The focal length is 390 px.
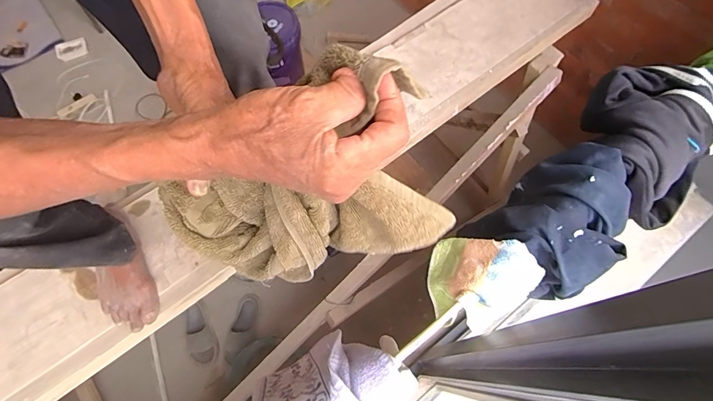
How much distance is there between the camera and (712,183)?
1170 mm

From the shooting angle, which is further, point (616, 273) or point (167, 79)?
point (616, 273)

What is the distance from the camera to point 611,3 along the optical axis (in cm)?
136.3

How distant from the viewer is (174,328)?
5.320 ft

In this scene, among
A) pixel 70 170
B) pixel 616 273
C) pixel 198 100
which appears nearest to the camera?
pixel 70 170

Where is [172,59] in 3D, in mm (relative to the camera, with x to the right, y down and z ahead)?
(-154, -118, 325)

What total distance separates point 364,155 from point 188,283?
63.9 centimetres

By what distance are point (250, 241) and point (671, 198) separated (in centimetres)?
70.6

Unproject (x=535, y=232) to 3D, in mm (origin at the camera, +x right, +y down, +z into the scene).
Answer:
(244, 44, 530)

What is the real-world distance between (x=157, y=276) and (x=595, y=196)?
0.750 meters

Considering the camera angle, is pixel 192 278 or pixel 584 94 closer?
pixel 192 278

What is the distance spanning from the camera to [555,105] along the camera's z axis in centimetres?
188.7

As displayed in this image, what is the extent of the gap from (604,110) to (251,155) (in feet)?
1.885

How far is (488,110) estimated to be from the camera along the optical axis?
1.249 metres

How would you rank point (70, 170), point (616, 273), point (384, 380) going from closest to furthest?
point (70, 170) → point (384, 380) → point (616, 273)

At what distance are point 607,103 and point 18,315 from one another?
106.5 centimetres

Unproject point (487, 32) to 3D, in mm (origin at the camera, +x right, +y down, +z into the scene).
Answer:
(325, -416, 958)

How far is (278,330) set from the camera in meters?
1.546

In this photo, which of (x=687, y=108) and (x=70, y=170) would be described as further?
(x=687, y=108)

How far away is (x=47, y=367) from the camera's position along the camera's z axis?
656 mm

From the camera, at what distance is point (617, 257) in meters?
0.515

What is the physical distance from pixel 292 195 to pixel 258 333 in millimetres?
1376

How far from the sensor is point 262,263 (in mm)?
411
